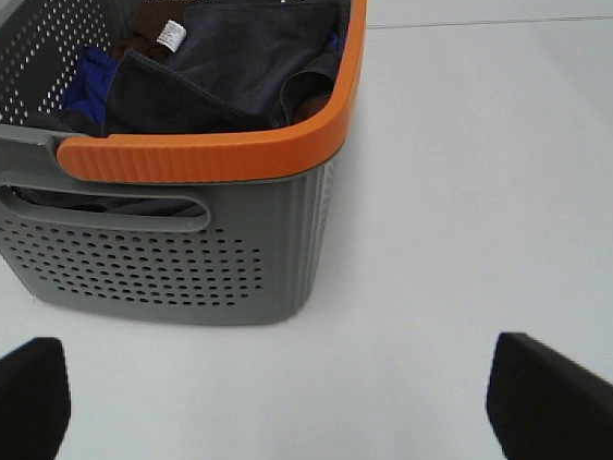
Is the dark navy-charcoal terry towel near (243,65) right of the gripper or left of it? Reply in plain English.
Hmm, left.
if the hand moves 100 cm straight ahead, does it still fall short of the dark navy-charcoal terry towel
no
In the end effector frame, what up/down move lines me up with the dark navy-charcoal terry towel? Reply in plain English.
It's 3.8 cm up.
